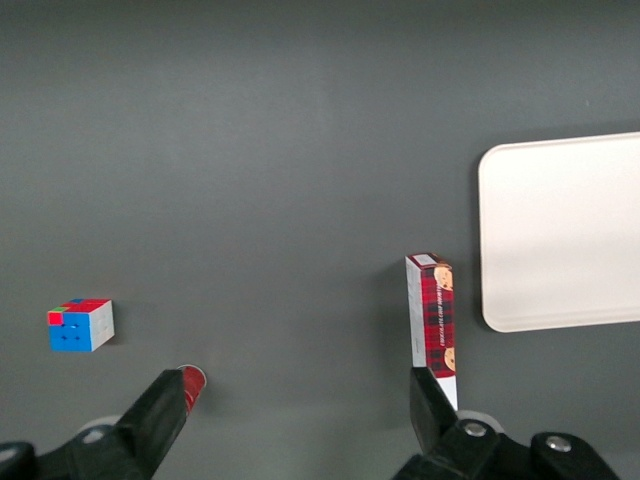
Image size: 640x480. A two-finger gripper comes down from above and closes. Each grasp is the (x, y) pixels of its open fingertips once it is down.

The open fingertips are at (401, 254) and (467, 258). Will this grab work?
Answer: No

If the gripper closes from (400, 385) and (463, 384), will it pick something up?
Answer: No

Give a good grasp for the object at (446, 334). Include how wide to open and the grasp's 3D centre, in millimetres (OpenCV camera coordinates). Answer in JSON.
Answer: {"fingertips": [[409, 327], [454, 323]], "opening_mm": 59, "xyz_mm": [143, 105, 507]}

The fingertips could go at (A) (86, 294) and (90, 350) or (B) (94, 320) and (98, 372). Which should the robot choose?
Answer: A

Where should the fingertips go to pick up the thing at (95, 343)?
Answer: [[89, 296], [99, 349]]

